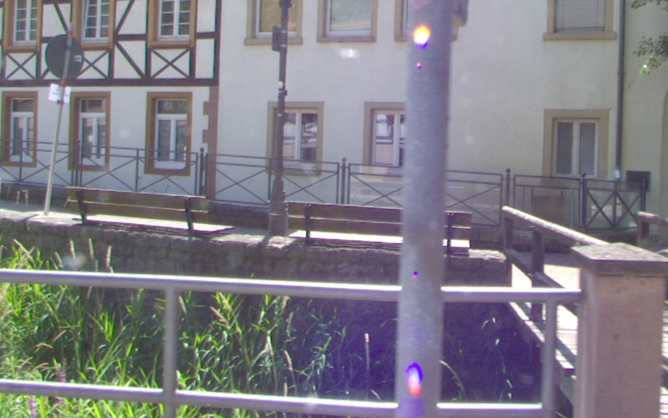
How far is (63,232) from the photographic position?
28.5 ft

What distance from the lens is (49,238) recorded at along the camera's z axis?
881 cm

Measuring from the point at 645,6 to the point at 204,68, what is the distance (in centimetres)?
985

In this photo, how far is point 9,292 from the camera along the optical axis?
8224 millimetres

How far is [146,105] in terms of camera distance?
16.9m

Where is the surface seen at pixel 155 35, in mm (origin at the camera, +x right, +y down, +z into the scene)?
(-4290, -4061, 16687)

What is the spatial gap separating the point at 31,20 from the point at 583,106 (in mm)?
14404

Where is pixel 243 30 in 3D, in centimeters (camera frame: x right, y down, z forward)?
(-205, -398, 1567)

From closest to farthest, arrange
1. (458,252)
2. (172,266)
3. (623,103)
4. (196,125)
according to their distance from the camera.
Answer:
1. (458,252)
2. (172,266)
3. (623,103)
4. (196,125)

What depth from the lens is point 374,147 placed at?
48.5 ft

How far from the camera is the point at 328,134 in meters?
15.0

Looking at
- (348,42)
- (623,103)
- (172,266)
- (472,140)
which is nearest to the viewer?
(172,266)

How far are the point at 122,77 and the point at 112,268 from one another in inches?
388

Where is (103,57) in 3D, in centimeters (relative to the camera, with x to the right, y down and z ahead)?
(-569, -363, 1728)

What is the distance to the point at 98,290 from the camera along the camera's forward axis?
8.48 meters

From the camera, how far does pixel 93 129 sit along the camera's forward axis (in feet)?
58.4

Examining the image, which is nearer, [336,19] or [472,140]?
[472,140]

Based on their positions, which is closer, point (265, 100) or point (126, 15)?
point (265, 100)

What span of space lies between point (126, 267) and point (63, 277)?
0.88 meters

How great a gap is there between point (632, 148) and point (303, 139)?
7167mm

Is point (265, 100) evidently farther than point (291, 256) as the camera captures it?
Yes

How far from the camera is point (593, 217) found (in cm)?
1108

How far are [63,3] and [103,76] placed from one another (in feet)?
7.57
